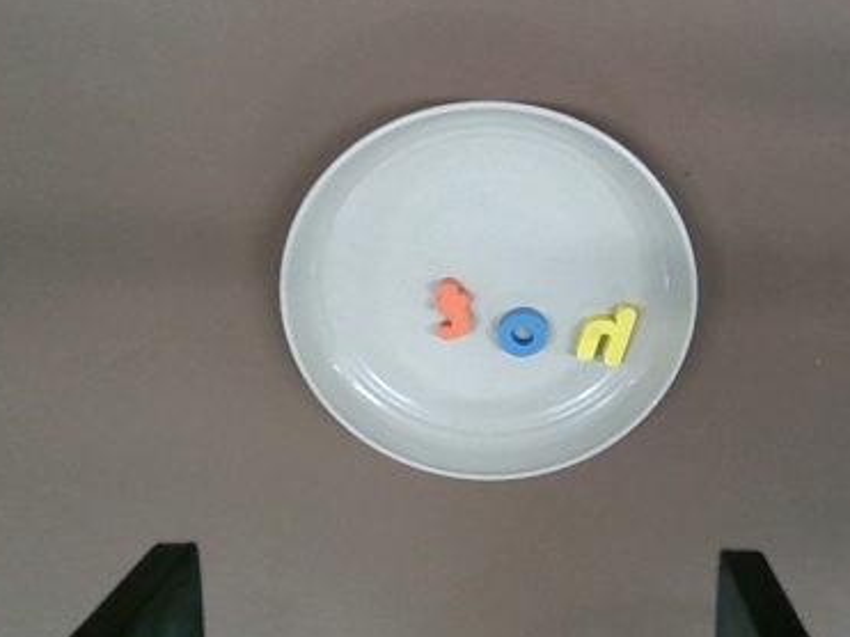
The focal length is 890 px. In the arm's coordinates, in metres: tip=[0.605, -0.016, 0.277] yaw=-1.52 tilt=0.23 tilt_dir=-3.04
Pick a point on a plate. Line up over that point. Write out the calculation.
Plate: at (507, 221)
Going straight down, the gripper lands at: (488, 175)
Gap right in the picture ~ 0.009 m
Gap up in the picture ~ -0.022 m
Picture right, in the arm's axes = (cos(yaw), sin(yaw)) = (cos(-1.52), sin(-1.52)) = (0.051, -0.999)
Picture up, in the arm's axes = (-sin(yaw), cos(yaw)) = (0.999, 0.051)
Move = gap right * picture right + gap up * picture up = 0.009 * (0.051, -0.999) + (-0.022) * (0.999, 0.051) = (-0.022, -0.010) m
New position = tip + move = (0.605, -0.016) + (-0.022, -0.010) = (0.583, -0.026) m
Length of the move = sqrt((-0.022)**2 + (-0.010)**2) = 0.024 m
Lined up before moving (within 0.02 m)? 0.024 >= 0.02, so no
